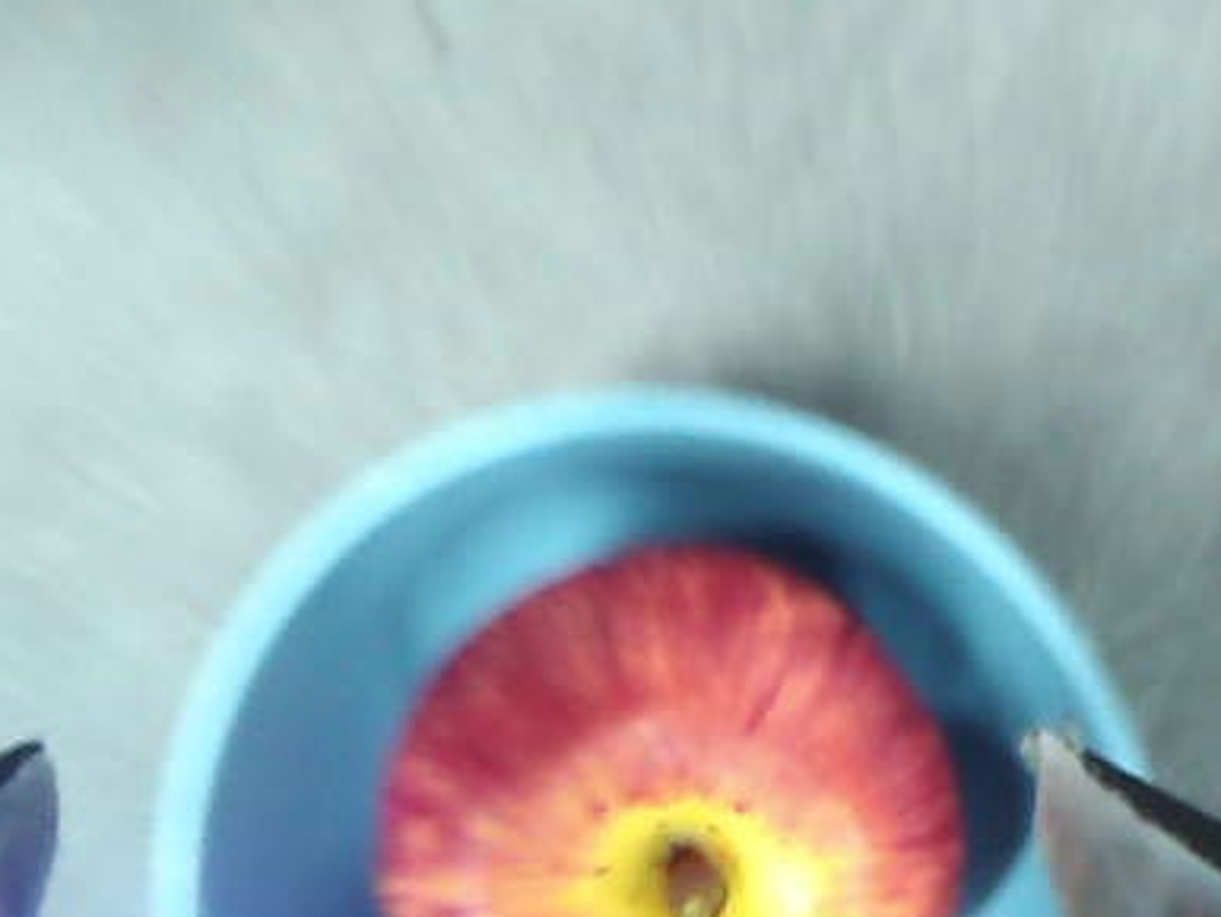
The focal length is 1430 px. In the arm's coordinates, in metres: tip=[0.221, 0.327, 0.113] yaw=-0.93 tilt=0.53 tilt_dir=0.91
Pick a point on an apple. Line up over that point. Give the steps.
Apple: pixel (673, 845)
Where the gripper would land: (630, 810)
Gap right in the picture ≈ 0.004 m
Gap up in the picture ≈ -0.004 m
Picture right, in the arm's axes = (cos(yaw), sin(yaw)) = (cos(-0.93), sin(-0.93)) = (0.598, -0.802)
Picture up, in the arm's axes = (-sin(yaw), cos(yaw)) = (0.802, 0.598)
Move = gap right × picture right + gap up × picture up = 0.004 × (0.598, -0.802) + (-0.004) × (0.802, 0.598) = (-0.001, -0.006) m
New position = tip + move = (0.221, 0.327) + (-0.001, -0.006) = (0.220, 0.321) m
Distance to move = √((-0.001)² + (-0.006)²) = 0.006 m
Lined up before the move (within 0.02 m)? 0.006 < 0.02, so yes
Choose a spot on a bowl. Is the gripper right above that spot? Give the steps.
Bowl: pixel (290, 826)
Where the gripper would land: (630, 810)
Gap right in the picture ≈ -0.051 m
Gap up in the picture ≈ -0.005 m
Picture right, in the arm's axes = (cos(yaw), sin(yaw)) = (cos(-0.93), sin(-0.93)) = (0.598, -0.802)
Picture up, in the arm's axes = (-sin(yaw), cos(yaw)) = (0.802, 0.598)
Move = gap right × picture right + gap up × picture up = -0.051 × (0.598, -0.802) + (-0.005) × (0.802, 0.598) = (-0.035, 0.038) m
New position = tip + move = (0.221, 0.327) + (-0.035, 0.038) = (0.186, 0.365) m
Distance to move = √((-0.035)² + 0.038²) = 0.052 m
Lined up (within 0.02 m)? 0.052 ≥ 0.02, so no
